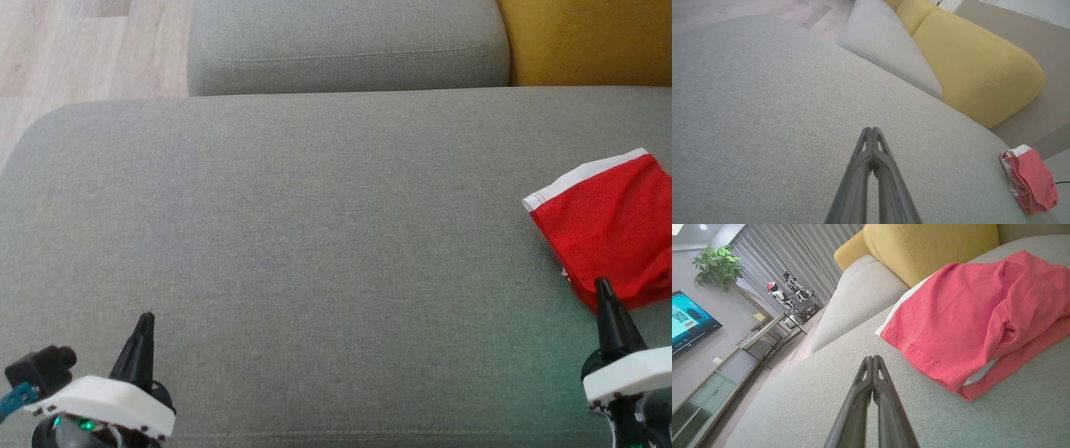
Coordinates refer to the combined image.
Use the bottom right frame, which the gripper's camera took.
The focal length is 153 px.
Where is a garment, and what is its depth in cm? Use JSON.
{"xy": [970, 317], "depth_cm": 16.7}
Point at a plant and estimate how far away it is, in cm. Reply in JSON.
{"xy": [718, 264], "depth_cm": 255.8}
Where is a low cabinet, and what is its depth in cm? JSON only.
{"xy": [709, 386], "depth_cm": 174.1}
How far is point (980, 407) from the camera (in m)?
0.159
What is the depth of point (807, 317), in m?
3.329
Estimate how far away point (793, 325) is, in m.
3.630
